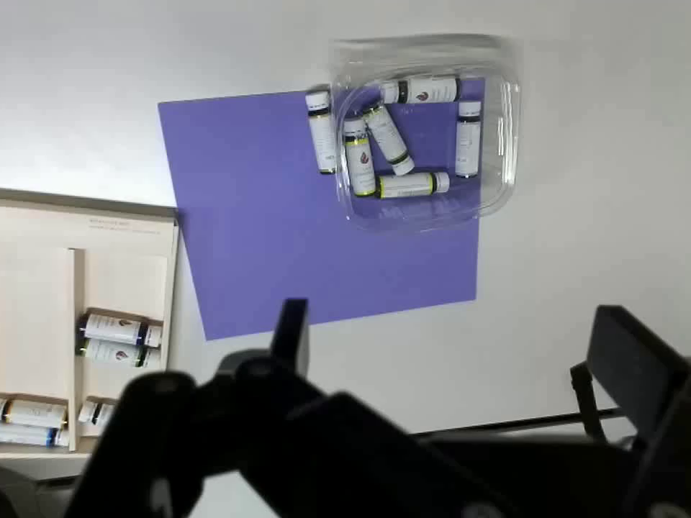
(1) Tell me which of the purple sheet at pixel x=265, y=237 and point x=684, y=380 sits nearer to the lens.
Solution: Should be point x=684, y=380.
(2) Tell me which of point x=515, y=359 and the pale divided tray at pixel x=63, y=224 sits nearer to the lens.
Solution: Should be the pale divided tray at pixel x=63, y=224.
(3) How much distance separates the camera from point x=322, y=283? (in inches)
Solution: 23.6 inches or so.
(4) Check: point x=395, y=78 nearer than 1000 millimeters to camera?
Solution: yes
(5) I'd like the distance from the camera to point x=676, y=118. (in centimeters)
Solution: The camera is 61.7 centimeters from point x=676, y=118.
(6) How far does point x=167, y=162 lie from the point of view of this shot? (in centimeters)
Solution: 51.7 centimeters.
